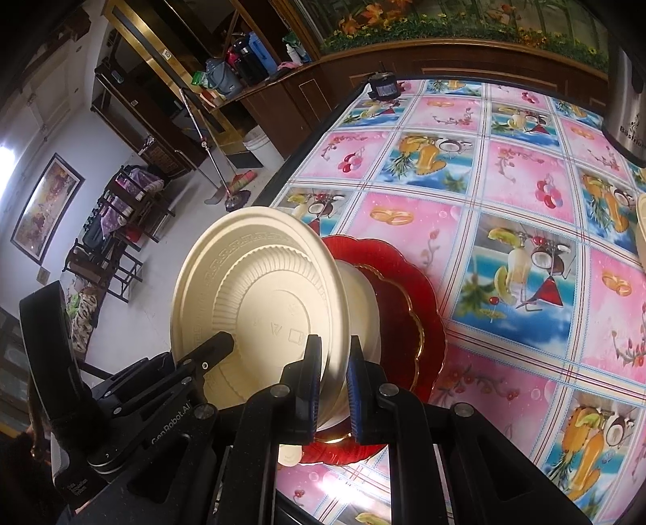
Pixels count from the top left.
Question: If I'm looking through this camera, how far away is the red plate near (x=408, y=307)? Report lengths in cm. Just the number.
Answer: 19.6

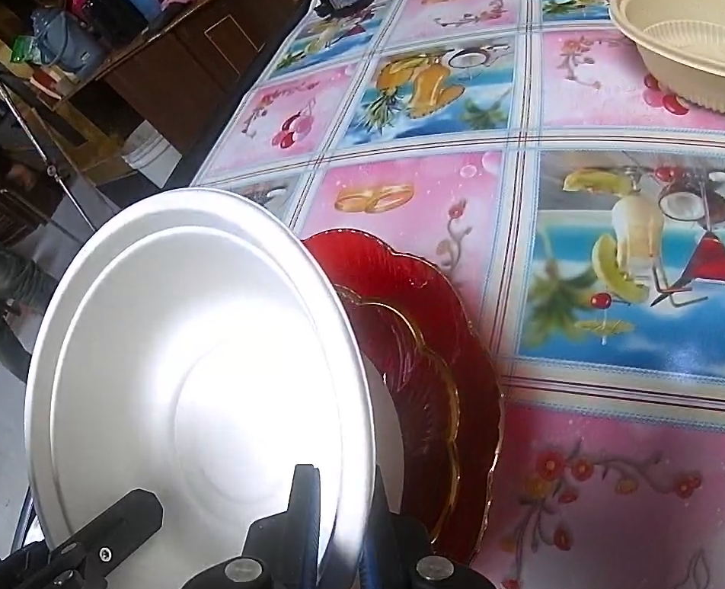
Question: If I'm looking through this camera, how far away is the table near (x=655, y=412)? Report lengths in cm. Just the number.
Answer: 15.5

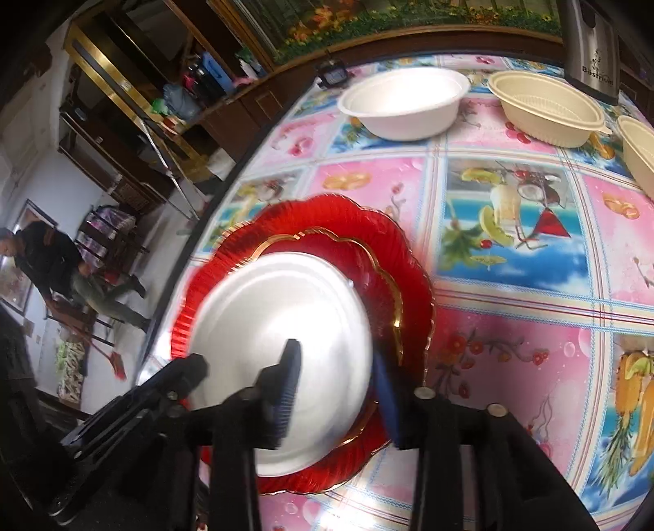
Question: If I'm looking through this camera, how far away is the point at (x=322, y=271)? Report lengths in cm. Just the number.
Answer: 14.0

